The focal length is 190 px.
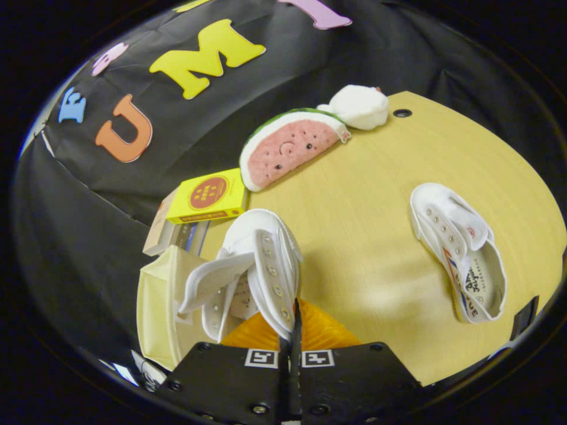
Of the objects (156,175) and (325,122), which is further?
(156,175)

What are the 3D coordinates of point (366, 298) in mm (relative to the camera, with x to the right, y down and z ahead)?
(116, 140, 225)

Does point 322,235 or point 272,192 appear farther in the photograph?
point 272,192

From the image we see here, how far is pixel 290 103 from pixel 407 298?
0.735 metres

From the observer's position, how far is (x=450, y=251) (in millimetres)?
161

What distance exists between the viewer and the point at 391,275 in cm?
22.5

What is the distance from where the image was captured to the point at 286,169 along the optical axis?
0.460 m

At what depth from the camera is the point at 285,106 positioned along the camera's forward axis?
59.9 centimetres

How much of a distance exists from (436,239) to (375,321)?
0.154m

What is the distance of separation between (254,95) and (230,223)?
20.32 inches

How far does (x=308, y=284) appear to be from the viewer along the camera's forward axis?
0.962ft

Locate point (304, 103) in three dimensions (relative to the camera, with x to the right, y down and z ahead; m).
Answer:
(0.070, -0.468, 0.597)

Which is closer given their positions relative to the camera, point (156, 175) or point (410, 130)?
point (410, 130)

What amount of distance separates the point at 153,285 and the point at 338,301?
0.396 meters

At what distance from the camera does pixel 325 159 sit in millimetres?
472

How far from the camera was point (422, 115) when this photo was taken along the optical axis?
364 millimetres

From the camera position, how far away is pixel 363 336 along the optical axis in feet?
0.618

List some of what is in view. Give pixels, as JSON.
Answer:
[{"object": "white shoe", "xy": [459, 259]}]
